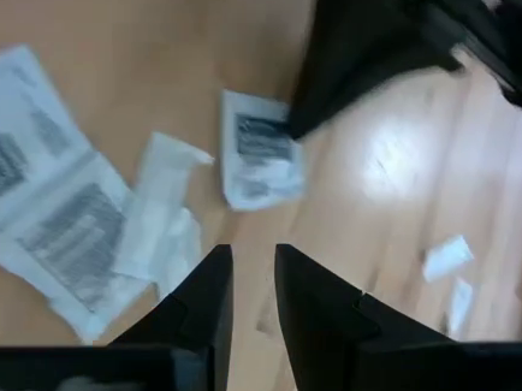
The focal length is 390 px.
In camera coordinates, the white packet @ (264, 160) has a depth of 20.0 cm.
